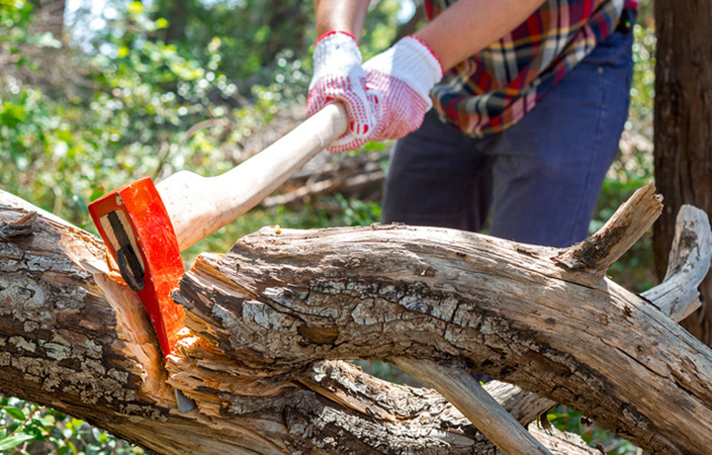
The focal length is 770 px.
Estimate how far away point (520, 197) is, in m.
1.16
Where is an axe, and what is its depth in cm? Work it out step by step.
Position in the image: (196, 216)
Opposite edges: (122, 275), (338, 103)
Apparent span = √((338 − 122)² + (275 − 103)²) = 276 px
Actual span ≈ 31.4 cm
Depth = focal length × actual span / apparent span = 770 × 31.4 / 276 = 87.6 cm
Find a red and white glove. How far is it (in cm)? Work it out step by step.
Position in the image: (341, 85)
Opposite edges: (329, 32), (349, 148)
Apparent span = √((349 − 329)² + (148 − 32)²) = 118 px
Actual span ≈ 16.2 cm
Depth = focal length × actual span / apparent span = 770 × 16.2 / 118 = 105.7 cm
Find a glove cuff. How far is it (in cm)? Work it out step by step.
Position in the image: (416, 64)
Opposite edges: (400, 40), (431, 88)
Apparent span = √((431 − 400)² + (88 − 40)²) = 57 px
Actual span ≈ 8.1 cm
Depth = focal length × actual span / apparent span = 770 × 8.1 / 57 = 109.4 cm
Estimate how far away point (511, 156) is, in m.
1.19
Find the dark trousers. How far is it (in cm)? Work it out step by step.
Position in the image: (521, 160)
Opposite edges: (385, 222), (628, 105)
Apparent span = √((628 − 385)² + (222 − 105)²) = 270 px
Actual span ≈ 41.5 cm
Depth = focal length × actual span / apparent span = 770 × 41.5 / 270 = 118.4 cm
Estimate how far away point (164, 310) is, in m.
0.85
